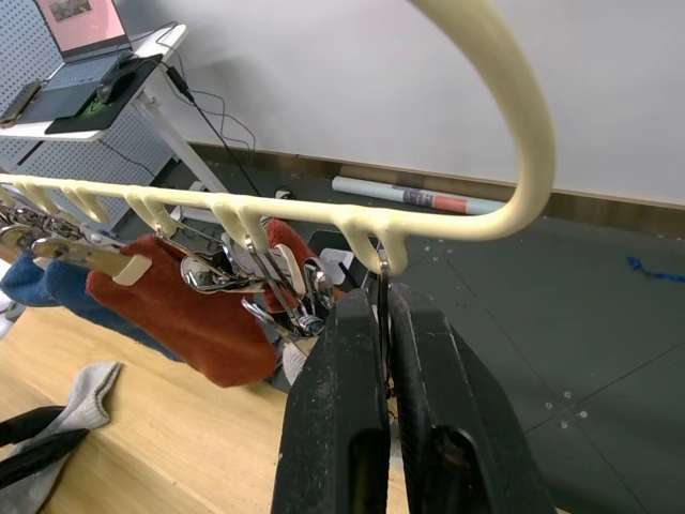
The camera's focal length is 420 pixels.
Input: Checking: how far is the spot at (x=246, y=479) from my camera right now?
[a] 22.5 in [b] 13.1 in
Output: [b] 13.1 in
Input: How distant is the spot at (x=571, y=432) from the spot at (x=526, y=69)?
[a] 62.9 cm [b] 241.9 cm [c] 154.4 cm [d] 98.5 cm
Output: [d] 98.5 cm
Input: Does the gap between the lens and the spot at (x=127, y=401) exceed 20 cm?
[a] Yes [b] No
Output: [a] Yes
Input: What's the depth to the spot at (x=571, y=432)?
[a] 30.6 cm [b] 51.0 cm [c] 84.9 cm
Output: [c] 84.9 cm
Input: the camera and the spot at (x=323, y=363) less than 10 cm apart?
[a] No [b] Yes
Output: [b] Yes
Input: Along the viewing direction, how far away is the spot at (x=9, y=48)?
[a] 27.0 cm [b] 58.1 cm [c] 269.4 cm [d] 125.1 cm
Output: [d] 125.1 cm
